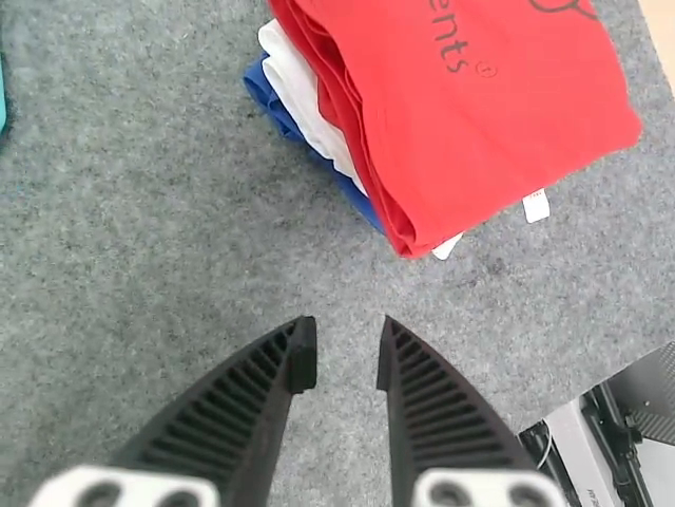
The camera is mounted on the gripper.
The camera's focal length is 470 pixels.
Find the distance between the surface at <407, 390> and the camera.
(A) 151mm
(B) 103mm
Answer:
(B)
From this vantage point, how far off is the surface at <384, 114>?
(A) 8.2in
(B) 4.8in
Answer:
(A)
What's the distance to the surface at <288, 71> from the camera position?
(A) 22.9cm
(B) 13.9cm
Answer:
(A)
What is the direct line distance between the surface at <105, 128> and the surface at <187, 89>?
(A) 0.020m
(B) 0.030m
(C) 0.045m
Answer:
(C)
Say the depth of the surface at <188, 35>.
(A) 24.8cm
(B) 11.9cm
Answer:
(A)
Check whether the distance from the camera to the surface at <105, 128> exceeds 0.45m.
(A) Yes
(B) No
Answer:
(B)
